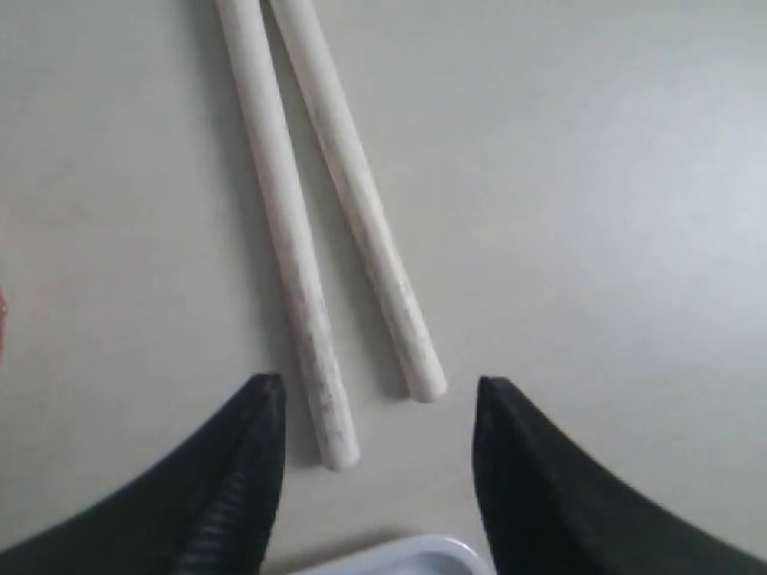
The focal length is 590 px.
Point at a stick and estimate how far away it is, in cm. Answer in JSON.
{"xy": [248, 53], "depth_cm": 20.7}
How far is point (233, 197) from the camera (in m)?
0.21
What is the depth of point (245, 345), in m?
0.21
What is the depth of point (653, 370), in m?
0.26
